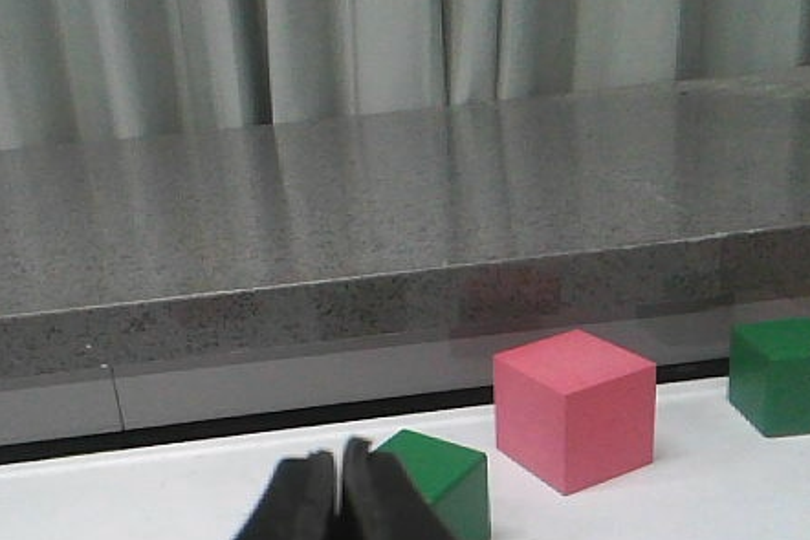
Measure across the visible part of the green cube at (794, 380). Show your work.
True size ~ 6.6 cm
Endpoints: (794, 319), (794, 434)
Apparent size = 434 - 319 = 115 px
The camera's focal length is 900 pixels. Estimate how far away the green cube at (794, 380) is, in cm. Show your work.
Depth = focal length * true size / apparent size = 900 * 6.6 / 115 = 51.7 cm
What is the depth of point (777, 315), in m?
0.554
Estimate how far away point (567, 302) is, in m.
0.541
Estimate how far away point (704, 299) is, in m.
0.546
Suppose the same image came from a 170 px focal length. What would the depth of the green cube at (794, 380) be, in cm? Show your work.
Depth = focal length * true size / apparent size = 170 * 6.6 / 115 = 9.8 cm
